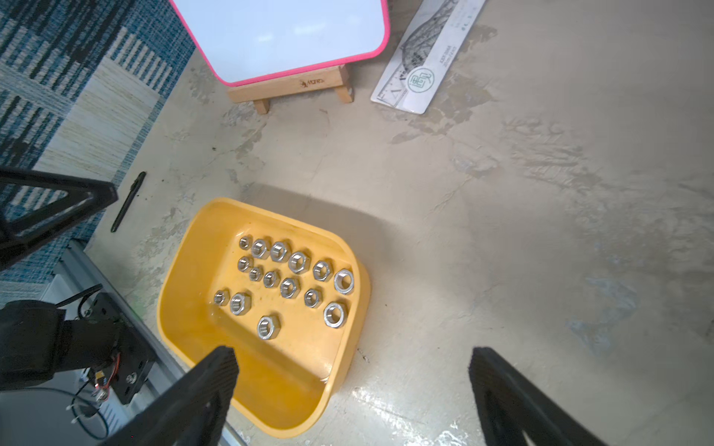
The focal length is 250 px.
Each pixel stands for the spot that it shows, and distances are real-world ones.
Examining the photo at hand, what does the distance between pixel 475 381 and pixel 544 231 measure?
18.7 cm

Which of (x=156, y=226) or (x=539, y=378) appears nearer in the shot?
(x=539, y=378)

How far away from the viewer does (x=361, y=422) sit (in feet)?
0.790

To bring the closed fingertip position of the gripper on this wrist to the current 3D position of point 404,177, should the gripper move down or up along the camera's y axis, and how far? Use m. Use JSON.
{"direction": "up", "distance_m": 0.099}

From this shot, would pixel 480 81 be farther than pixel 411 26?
No

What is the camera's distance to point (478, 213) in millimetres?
252

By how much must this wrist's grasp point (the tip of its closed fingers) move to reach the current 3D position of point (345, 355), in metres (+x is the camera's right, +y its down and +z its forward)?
(-0.007, 0.057, 0.120)

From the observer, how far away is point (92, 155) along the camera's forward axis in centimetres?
54.1

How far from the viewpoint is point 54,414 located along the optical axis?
407 mm

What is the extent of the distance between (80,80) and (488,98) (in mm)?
739

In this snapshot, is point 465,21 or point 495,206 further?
point 465,21

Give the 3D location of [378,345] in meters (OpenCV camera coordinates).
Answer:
(0.026, 0.117, 0.255)

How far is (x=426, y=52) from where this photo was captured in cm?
32.1

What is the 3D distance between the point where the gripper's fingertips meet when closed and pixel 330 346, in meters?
0.196

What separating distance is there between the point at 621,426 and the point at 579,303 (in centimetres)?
7.8

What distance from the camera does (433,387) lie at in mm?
226

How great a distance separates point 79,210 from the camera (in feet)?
0.602

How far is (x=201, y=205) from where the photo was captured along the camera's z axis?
0.426 metres

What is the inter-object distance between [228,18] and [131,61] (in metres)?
0.419

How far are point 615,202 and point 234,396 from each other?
0.372 m

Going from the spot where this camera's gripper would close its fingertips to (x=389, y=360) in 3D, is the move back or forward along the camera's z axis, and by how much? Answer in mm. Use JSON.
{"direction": "forward", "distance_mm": 151}

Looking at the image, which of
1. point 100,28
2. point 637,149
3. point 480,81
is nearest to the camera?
point 637,149

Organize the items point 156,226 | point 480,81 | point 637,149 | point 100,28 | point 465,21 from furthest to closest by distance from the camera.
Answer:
point 100,28, point 156,226, point 465,21, point 480,81, point 637,149

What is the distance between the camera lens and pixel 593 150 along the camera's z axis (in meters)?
0.228

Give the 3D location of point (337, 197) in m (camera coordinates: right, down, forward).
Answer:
(-0.019, -0.029, 0.323)

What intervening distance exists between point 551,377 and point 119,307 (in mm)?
600

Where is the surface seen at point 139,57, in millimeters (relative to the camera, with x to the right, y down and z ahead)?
(-475, -340, 558)
